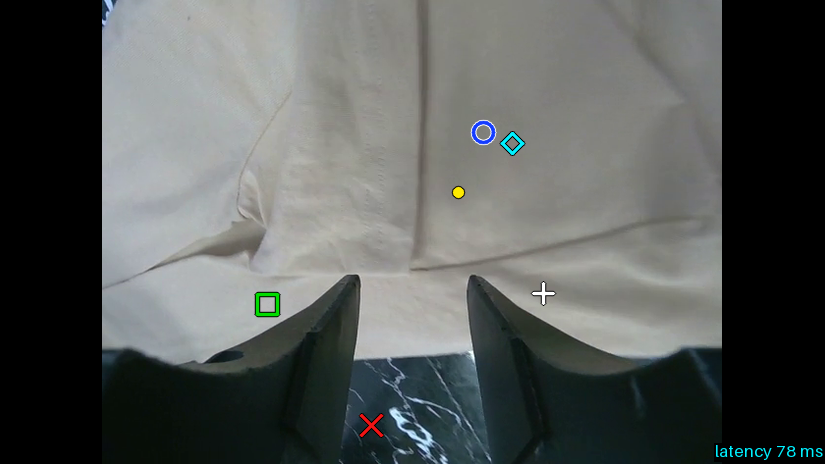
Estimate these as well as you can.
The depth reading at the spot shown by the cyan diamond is 14.5 centimetres.
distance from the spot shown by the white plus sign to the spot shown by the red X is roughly 20.7 centimetres
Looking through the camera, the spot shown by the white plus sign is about 17.1 centimetres away.
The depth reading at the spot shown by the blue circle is 14.7 centimetres.
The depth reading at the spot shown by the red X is 30.6 centimetres.
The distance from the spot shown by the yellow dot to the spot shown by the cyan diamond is 3.2 centimetres.
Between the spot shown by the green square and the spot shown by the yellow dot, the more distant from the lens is the spot shown by the green square.
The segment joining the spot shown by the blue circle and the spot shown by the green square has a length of 19.2 centimetres.
